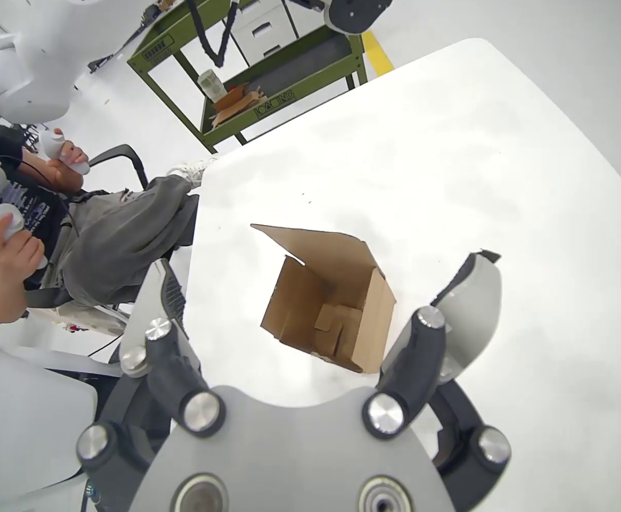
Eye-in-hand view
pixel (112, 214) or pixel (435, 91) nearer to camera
pixel (435, 91)

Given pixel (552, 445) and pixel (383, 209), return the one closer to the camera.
pixel (552, 445)

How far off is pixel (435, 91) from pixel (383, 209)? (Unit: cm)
20.6cm

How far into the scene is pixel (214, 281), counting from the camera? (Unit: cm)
40.0cm

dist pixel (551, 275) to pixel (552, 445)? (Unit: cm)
15.0cm

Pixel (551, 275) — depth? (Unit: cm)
22.5cm

